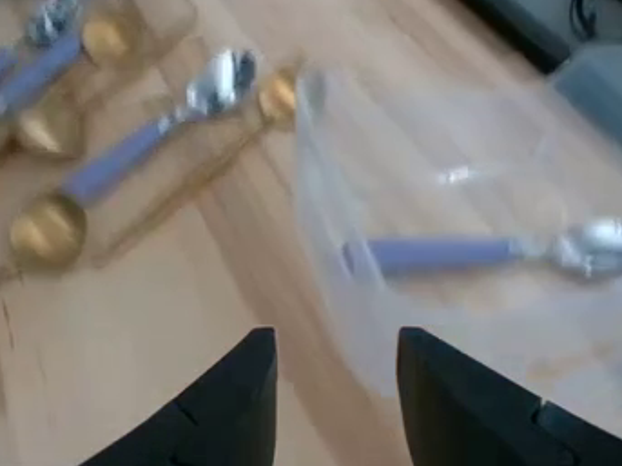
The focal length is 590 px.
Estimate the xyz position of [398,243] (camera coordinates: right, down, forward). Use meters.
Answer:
(0.044, 0.006, 0.303)

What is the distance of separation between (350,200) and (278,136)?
0.062 m

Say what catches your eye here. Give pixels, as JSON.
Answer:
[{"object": "clear tray", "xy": [512, 191]}]

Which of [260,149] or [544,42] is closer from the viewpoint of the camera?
[260,149]

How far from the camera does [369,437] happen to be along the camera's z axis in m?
0.243

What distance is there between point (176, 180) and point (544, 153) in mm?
229

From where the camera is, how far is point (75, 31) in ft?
1.239

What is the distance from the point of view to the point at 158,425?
0.217ft

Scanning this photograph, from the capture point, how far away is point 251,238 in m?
0.300

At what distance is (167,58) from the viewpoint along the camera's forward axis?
381 millimetres

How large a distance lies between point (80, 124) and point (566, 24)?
2062 millimetres

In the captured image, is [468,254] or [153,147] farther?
[153,147]

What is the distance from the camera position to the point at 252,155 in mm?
338

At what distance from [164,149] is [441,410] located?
0.275 meters

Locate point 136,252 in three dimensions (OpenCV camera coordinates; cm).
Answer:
(-8.5, 1.0, 28.4)

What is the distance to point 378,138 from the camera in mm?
362

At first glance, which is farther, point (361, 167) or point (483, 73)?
point (483, 73)

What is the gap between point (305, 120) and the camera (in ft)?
1.182
